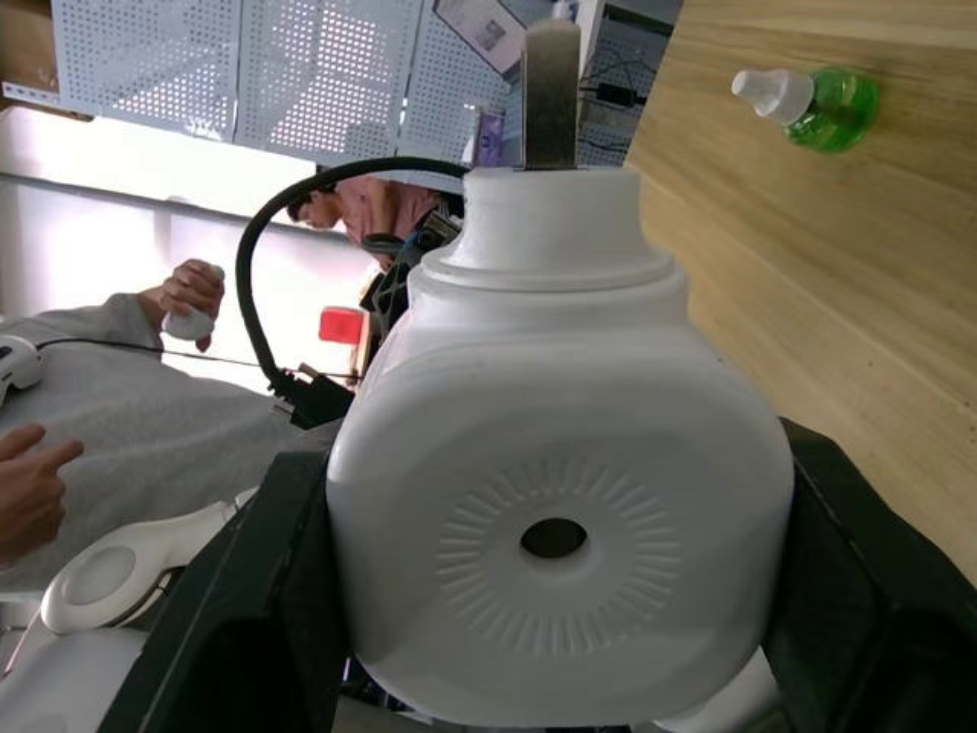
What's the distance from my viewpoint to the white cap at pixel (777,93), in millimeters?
About 334 mm.

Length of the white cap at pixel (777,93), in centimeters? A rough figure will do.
Best guess, 4 cm.

